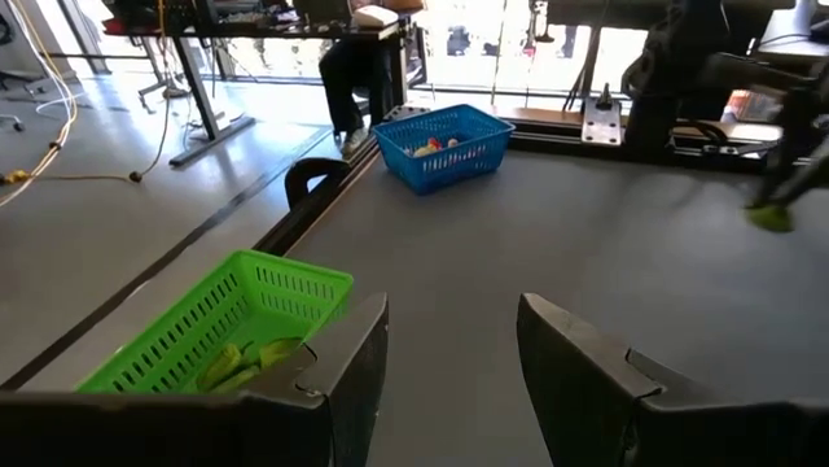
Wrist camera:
Q: Is the green basket near x=219, y=330 further left than the gripper is? Yes or no?
A: Yes
Q: How far forward, along the gripper's axis, is the green basket near x=219, y=330 from the tips of the jaws? Reply in plain English.
A: The axial distance from the jaws to the green basket near x=219, y=330 is 19.1 centimetres.
Q: Looking at the wrist camera feed, what's the up/down separation between the green basket near x=219, y=330 and the gripper's pointing line? Reply in plain English.
A: In the end effector frame, the vertical misalignment between the approach axis and the green basket near x=219, y=330 is 12.7 centimetres down.
